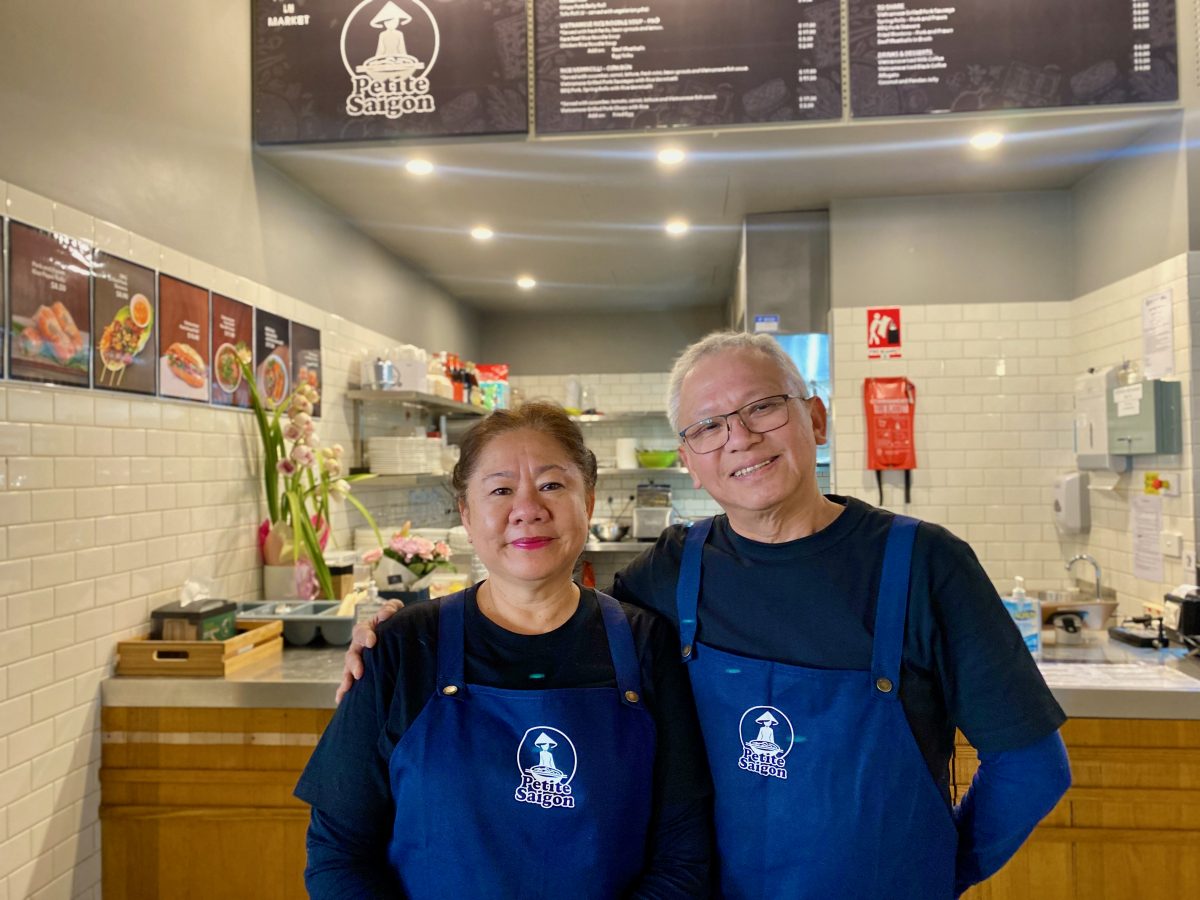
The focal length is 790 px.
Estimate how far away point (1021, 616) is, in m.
2.562
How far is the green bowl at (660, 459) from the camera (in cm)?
605.9
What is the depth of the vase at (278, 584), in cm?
309.4
